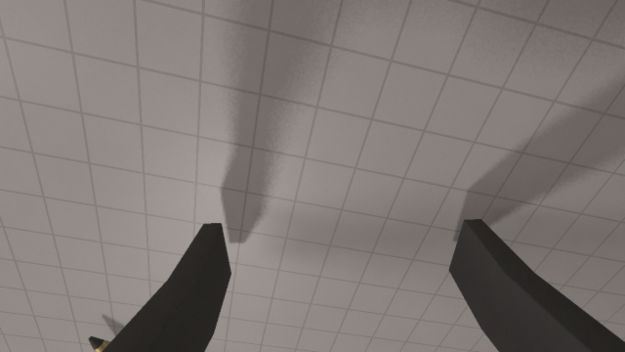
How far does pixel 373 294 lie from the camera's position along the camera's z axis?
0.117m

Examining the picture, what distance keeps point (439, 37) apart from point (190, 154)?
75 mm

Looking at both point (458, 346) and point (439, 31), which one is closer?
point (439, 31)

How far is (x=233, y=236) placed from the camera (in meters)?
0.102

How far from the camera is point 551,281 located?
0.373 feet

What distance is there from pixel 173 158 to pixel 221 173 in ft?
0.048

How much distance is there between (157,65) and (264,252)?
0.068 metres

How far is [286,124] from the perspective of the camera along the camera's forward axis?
8.3 cm

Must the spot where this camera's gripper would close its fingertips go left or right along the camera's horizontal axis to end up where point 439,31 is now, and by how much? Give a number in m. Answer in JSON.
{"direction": "right", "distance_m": 0.022}

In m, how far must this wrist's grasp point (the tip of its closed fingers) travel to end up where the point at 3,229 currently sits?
0.116

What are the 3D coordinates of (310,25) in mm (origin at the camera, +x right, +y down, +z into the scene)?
(-1, -37, 71)

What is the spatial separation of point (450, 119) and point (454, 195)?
0.026m

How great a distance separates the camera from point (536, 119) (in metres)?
0.083

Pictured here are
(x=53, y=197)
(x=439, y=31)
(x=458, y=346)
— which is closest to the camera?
(x=439, y=31)

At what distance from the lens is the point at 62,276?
111mm

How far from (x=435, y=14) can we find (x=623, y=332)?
16.5 centimetres

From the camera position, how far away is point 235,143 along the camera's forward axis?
8.6 centimetres

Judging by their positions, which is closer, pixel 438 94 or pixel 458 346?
pixel 438 94

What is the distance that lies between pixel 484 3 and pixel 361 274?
0.300ft

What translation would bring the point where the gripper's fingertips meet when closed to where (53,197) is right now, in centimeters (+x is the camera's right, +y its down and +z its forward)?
(-9.3, -1.6, 0.1)

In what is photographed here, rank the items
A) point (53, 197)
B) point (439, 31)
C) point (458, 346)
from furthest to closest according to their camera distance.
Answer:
1. point (458, 346)
2. point (53, 197)
3. point (439, 31)

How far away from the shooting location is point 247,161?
0.088m

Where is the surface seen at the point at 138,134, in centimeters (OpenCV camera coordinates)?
(-5.0, -1.2, 8.4)

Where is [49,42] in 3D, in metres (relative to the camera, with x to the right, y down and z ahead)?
(-0.065, -0.033, 0.072)

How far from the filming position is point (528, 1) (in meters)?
0.069

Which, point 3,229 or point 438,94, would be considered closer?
point 438,94

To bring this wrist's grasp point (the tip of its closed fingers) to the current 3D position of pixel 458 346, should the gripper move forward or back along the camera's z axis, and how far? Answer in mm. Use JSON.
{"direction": "forward", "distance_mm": 40}
